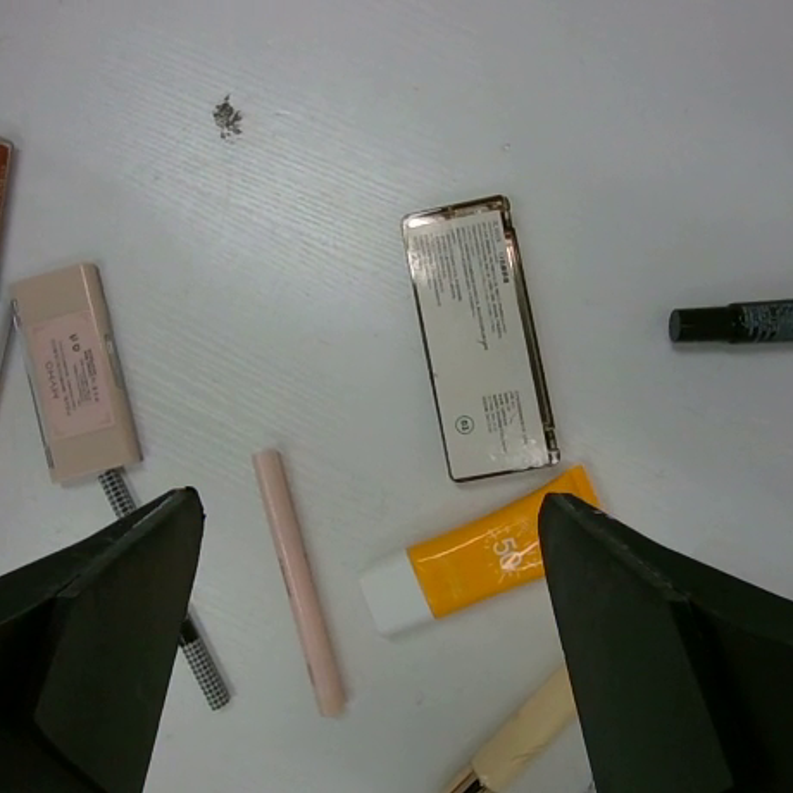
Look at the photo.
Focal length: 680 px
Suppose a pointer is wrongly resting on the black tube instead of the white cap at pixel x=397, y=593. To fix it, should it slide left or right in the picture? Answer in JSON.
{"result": "left"}
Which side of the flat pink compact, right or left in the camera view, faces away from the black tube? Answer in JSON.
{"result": "left"}
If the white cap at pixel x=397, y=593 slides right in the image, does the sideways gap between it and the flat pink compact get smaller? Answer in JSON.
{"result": "no"}
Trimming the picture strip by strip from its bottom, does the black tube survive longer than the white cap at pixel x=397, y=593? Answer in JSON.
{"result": "yes"}
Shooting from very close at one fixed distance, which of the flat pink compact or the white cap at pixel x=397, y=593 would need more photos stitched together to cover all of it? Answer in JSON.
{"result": "the flat pink compact"}
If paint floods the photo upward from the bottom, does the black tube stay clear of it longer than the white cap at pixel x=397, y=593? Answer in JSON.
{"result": "yes"}
